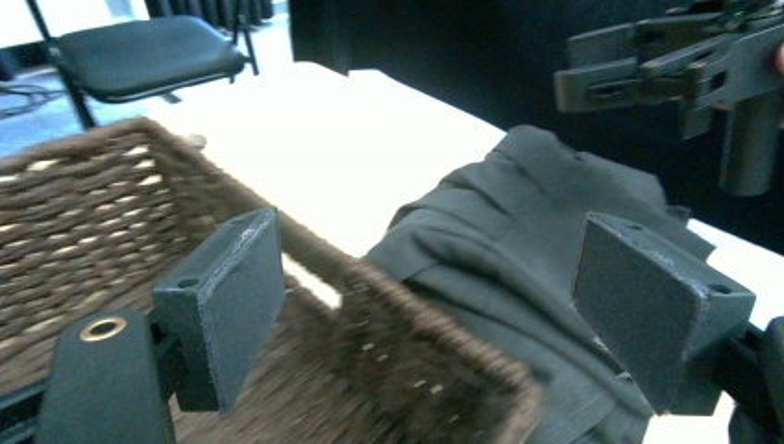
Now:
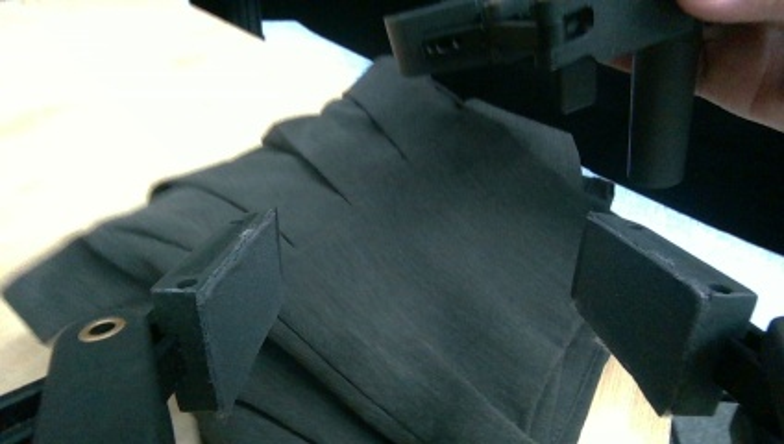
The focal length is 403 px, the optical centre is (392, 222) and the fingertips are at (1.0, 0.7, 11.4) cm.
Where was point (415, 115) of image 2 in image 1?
[548, 164]
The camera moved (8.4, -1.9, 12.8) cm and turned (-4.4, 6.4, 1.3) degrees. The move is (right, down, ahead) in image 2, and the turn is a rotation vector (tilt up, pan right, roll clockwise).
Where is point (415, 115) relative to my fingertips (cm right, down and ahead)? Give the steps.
Same point in image 1: (548, 164)
Lens distortion: small
Without the rotation = (548, 164) rotated by (4.4, -6.4, -1.3) degrees = (498, 132)
Shift in x = 498 - 415 = 83 px
Pixels from centre = 498 - 392 = 106 px
Depth = (focal length * move right - pixels from centre * move ahead) / shift = (403 * 8.4 - 106 * 12.8) / 83 = (3385.2 - 1356.8) / 83 = 2028.4 / 83 = 24.4 cm
Right of the camera = (x - centre x) * depth / focal length = (415 - 392) * 24.4 / 403 = 1.4 cm
Down from the camera = (y - centre y) * depth / focal length = (115 - 222) * 24.4 / 403 = -6.5 cm
Offset = (right, down, depth) - fingertips = (1.4, -6.5, 24.4) - (1.0, 0.7, 11.4) = (0.4, -7.2, 13.0) cm
Between the fingers? no
